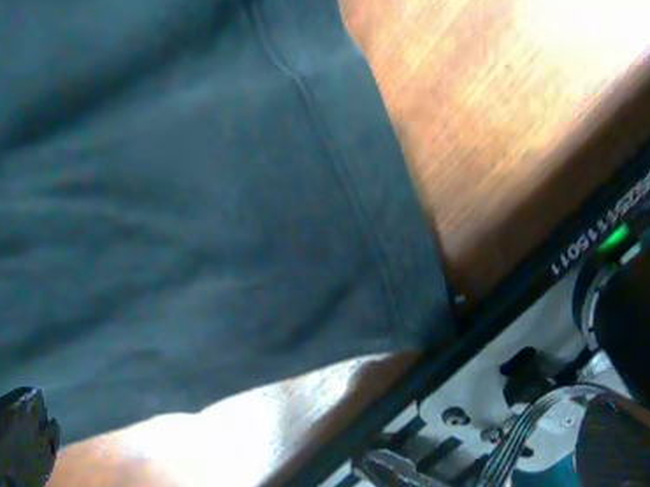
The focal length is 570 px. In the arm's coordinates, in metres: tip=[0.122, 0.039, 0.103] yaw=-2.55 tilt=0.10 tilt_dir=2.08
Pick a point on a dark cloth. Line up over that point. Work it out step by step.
Dark cloth: at (92, 211)
Spot straight below the gripper: (319, 143)
Offset right in the picture ≈ -0.083 m
Offset up in the picture ≈ -0.027 m
Picture right, in the arm's axes = (cos(yaw), sin(yaw)) = (cos(-2.55), sin(-2.55)) = (-0.830, -0.558)
Picture up, in the arm's axes = (-sin(yaw), cos(yaw)) = (0.558, -0.830)
Move = offset right × picture right + offset up × picture up = -0.083 × (-0.830, -0.558) + (-0.027) × (0.558, -0.830) = (0.054, 0.069) m
Target = tip + move = (0.122, 0.039) + (0.054, 0.069) = (0.176, 0.108) m
Distance to move = √(0.054² + 0.069²) = 0.088 m
Lined up to begin with (within 0.02 m)? 0.088 ≥ 0.02, so no
